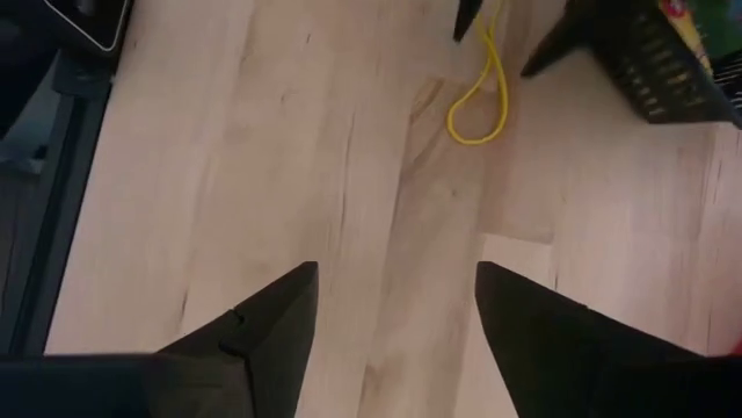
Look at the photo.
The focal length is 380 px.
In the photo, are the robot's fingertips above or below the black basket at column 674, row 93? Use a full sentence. In the photo, the robot's fingertips are below the black basket at column 674, row 93.
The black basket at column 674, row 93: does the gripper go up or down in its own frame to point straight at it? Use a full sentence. In the gripper frame, the vertical direction toward the black basket at column 674, row 93 is up.
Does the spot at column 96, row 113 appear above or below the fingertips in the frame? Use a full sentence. The spot at column 96, row 113 appears above the fingertips in the frame.
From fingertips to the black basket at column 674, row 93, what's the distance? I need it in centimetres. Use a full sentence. The black basket at column 674, row 93 lies roughly 20.0 cm from the fingertips.
